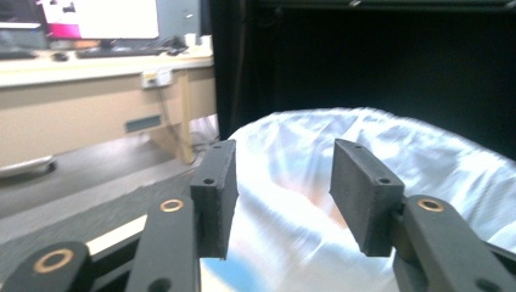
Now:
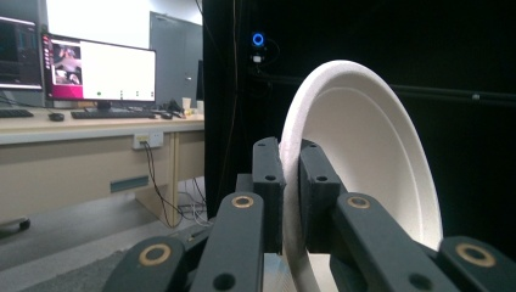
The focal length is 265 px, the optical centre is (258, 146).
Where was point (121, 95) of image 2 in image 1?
[121, 33]
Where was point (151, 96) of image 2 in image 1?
[154, 33]
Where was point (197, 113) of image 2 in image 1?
[203, 49]
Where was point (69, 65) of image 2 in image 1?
[63, 0]
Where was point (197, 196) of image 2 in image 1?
[211, 134]
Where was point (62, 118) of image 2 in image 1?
[66, 58]
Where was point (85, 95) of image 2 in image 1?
[82, 34]
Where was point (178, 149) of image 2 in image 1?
[188, 86]
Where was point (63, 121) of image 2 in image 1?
[68, 61]
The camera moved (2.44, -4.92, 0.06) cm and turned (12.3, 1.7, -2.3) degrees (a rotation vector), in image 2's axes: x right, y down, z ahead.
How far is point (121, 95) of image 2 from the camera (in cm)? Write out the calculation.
Match in image 1: (121, 33)
Lens distortion: small
With the camera's turn undone = (121, 33) rotated by (-12.3, -1.7, 2.3) degrees = (124, 89)
Parallax in y = 89 - 95 = -6 px, too small to triangulate
Depth by eye ~ 169.9 cm
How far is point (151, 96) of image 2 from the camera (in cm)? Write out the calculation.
Match in image 1: (154, 33)
Lens distortion: small
With the camera's turn undone = (154, 33) rotated by (-12.3, -1.7, 2.3) degrees = (155, 91)
Parallax in y = 91 - 96 = -5 px, too small to triangulate
Depth by eye ~ 184.2 cm
